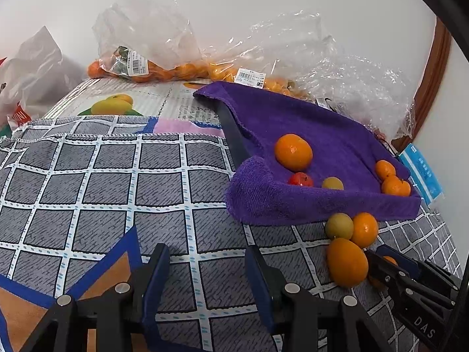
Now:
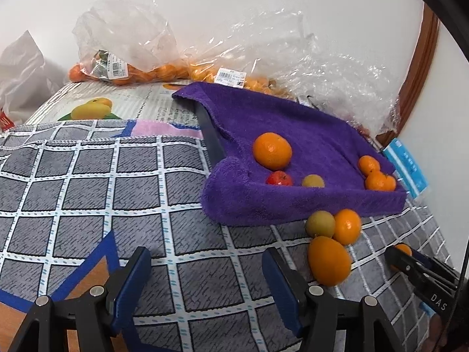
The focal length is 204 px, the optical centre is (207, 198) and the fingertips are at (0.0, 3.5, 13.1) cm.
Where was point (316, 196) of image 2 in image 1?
[336, 198]
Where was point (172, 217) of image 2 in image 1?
[195, 215]
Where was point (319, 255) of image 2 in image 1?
[337, 256]
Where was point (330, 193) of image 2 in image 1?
[349, 196]
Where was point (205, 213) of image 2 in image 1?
[229, 212]
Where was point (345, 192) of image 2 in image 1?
[362, 195]
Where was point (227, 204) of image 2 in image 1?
[251, 204]
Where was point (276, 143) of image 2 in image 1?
[297, 145]
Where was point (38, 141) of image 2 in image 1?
[58, 134]
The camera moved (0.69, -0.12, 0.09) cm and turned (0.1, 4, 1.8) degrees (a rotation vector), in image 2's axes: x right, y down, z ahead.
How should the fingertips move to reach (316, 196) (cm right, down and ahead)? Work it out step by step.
Same point in image 1: (336, 198)
Lens distortion: too large to triangulate
Depth ≈ 14.5 cm
Right of the camera ≈ 8.7 cm
Down from the camera ≈ -0.1 cm
Offset = (right, down, depth) - fingertips = (8.7, -0.1, 14.5) - (0.0, 3.5, 13.1) = (8.7, -3.6, 1.4) cm
Between the fingers? no
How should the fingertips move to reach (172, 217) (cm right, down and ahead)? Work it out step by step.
Same point in image 1: (195, 215)
Lens distortion: small
With the camera's turn undone = (195, 215) rotated by (-0.1, -4, -1.8) degrees = (181, 216)
Shift in x = 181 - 172 = 9 px, too small to triangulate
Depth ≈ 14.3 cm
Right of the camera = (x - centre x) · depth / focal length = (172 - 207) · 14.3 / 204 = -2.5 cm
Down from the camera = (y - centre y) · depth / focal length = (217 - 198) · 14.3 / 204 = 1.3 cm
Offset = (right, down, depth) - fingertips = (-2.5, 1.3, 14.3) - (0.0, 3.5, 13.1) = (-2.5, -2.2, 1.2) cm
Between the fingers? no
